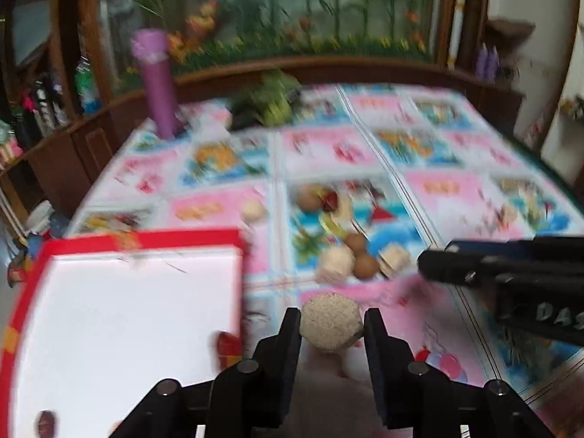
Pushing the purple insulated bottle located at x=161, y=110 leftward: does that bring it nearer the image centre?
Answer:
no
In pixel coordinates where y counts downward from the top row, which of the beige chunk located at x=332, y=325 or the purple insulated bottle located at x=161, y=110 has the larger y value?
Answer:
the beige chunk
Moving the shallow red-rimmed white tray located at x=104, y=321 which way, right or left, would make it less off-centre in the picture?
Answer:
right
Of the purple insulated bottle located at x=161, y=110 or the beige chunk located at x=332, y=325, which would a left-moving sweep hit last?
Answer:
the purple insulated bottle
If you index the photo as a matrix with rows counted from the top, does the beige chunk located at x=332, y=325 sit in a later row than the purple insulated bottle located at x=161, y=110?
Answer:
yes
